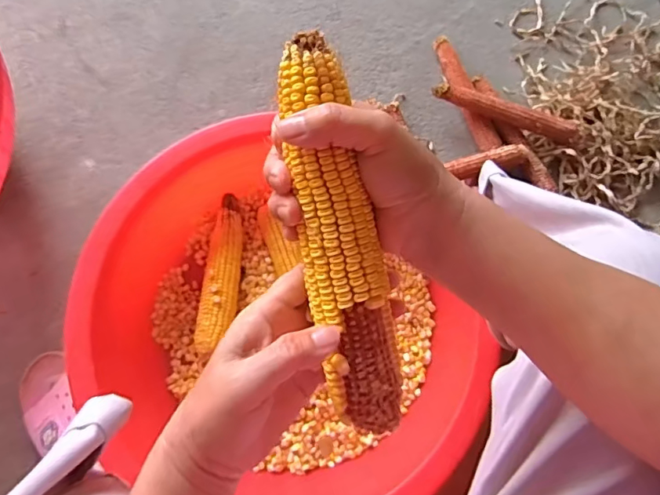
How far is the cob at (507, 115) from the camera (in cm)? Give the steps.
Endpoints: (434, 88), (580, 138)
Actual size: about 25.2 cm
Apparent size = sqrt((580 - 434)^2 + (138 - 88)^2) = 154 px
Focal length: about 490 px
Depth = focal length * actual size / apparent size = 490 * 25.2 / 154 = 80.2 cm
